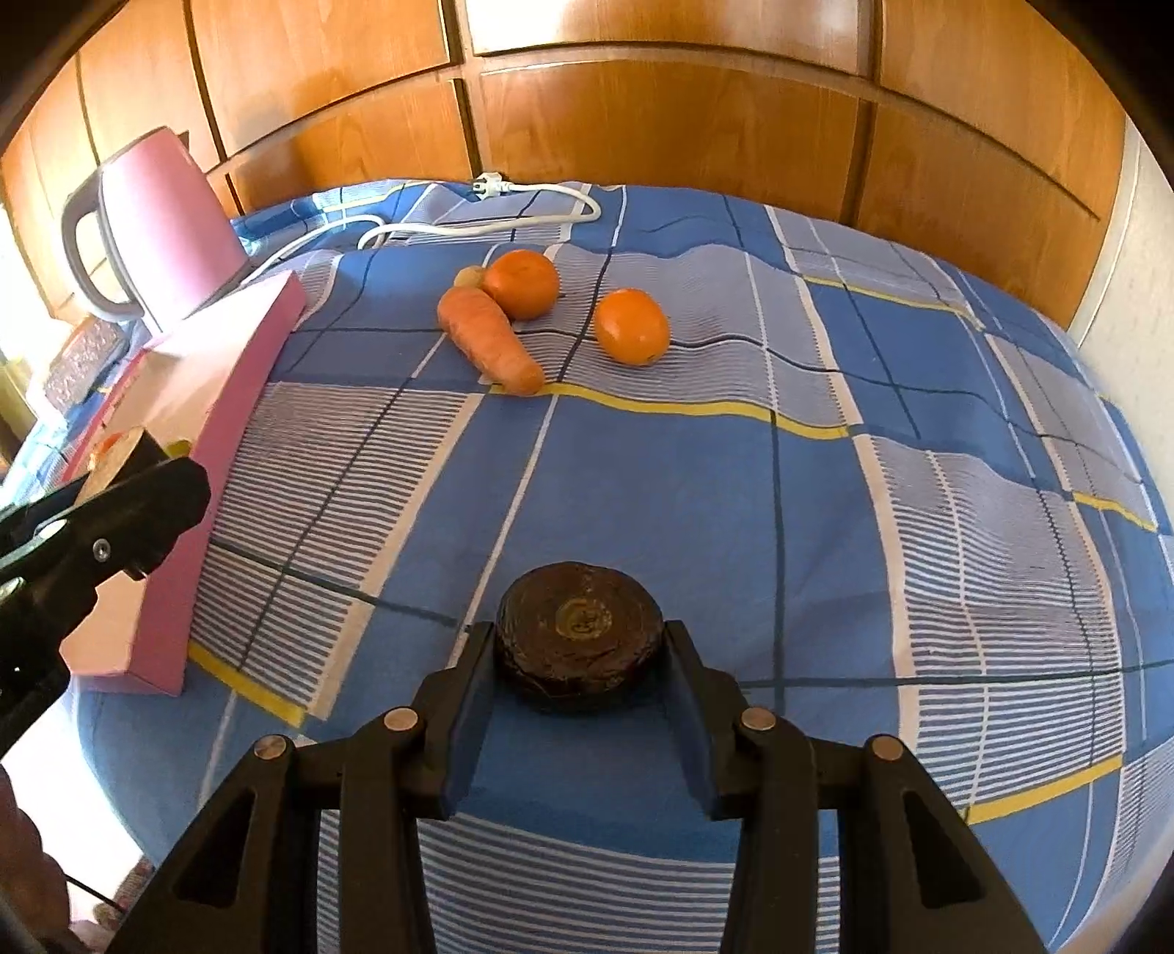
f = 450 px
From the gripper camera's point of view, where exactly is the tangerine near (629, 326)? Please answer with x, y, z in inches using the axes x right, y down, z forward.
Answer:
(0.9, -3.2, 7.2)
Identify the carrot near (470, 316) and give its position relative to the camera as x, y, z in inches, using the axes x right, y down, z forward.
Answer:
(-2.0, -3.7, 7.8)
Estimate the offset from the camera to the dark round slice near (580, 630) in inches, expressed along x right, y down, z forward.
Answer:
(0.0, 1.1, 4.1)
